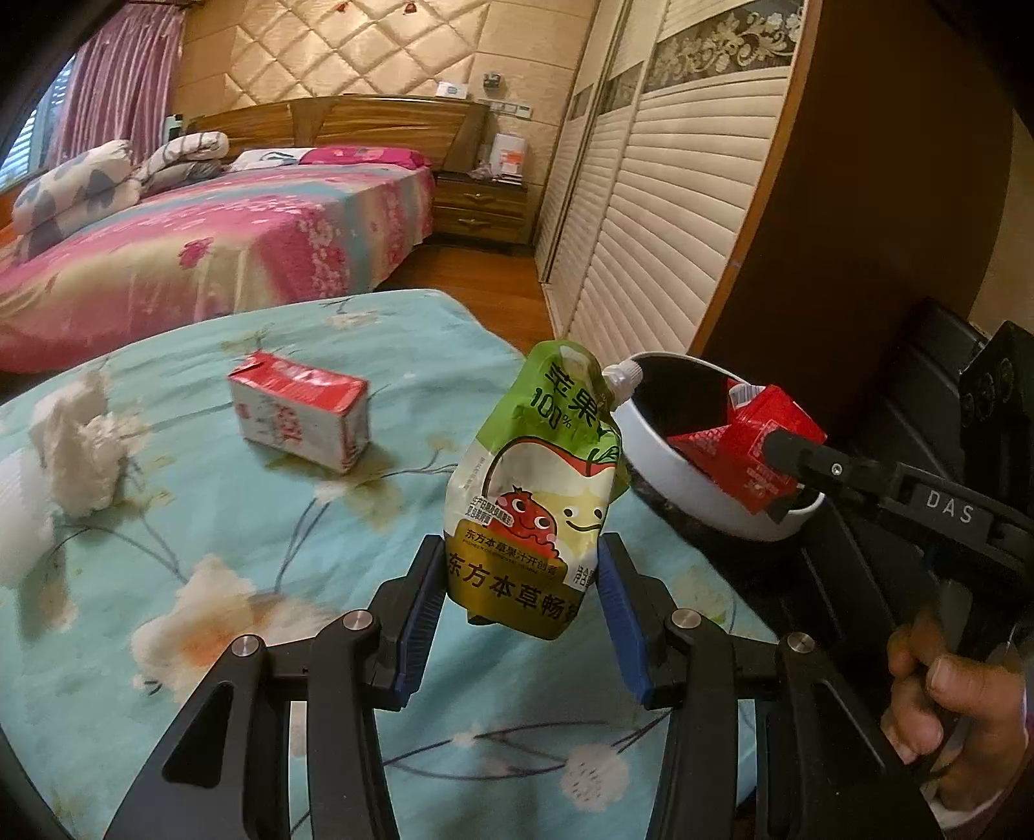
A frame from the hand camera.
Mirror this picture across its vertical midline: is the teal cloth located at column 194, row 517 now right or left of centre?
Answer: right
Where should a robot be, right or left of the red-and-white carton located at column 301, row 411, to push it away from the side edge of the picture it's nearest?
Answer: left
